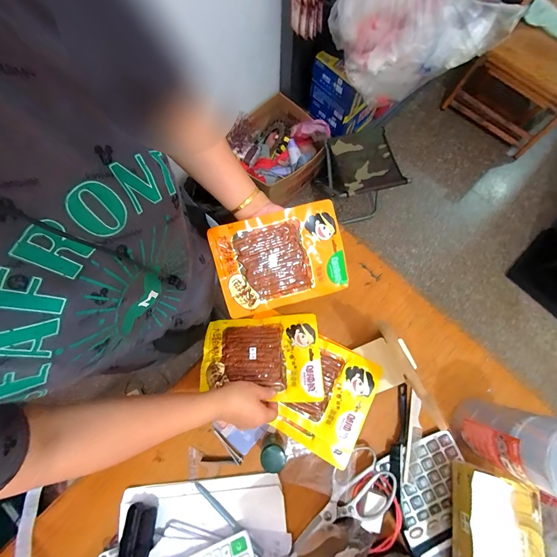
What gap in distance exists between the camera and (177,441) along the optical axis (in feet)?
1.685

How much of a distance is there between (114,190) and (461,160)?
1.673 metres

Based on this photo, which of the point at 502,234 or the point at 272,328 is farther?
the point at 502,234

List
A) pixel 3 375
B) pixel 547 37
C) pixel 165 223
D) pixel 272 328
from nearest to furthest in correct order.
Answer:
pixel 3 375, pixel 165 223, pixel 272 328, pixel 547 37

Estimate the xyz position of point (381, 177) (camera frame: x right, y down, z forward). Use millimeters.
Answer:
(422, -412, 1141)

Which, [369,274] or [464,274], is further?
[464,274]

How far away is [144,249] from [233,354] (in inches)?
12.33

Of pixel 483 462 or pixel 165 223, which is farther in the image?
pixel 483 462

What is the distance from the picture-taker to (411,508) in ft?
1.554

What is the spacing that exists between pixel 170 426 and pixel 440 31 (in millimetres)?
1019

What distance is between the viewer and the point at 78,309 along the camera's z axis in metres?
0.218

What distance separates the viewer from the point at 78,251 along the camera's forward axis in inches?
8.24

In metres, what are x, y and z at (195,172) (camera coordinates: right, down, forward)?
(-0.120, -0.154, 0.405)

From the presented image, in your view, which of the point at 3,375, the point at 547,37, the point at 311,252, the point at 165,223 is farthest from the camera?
the point at 547,37

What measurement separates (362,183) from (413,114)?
726 mm

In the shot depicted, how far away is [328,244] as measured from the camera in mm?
484

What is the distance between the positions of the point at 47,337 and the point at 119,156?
0.475 feet

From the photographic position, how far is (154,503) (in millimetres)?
478

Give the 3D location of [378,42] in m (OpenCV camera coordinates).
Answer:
(0.278, -0.655, 0.774)

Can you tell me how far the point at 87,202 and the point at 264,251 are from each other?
0.960 feet

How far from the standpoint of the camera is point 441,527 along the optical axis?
0.464 metres

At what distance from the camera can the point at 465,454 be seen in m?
0.509

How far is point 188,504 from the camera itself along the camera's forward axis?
483 millimetres
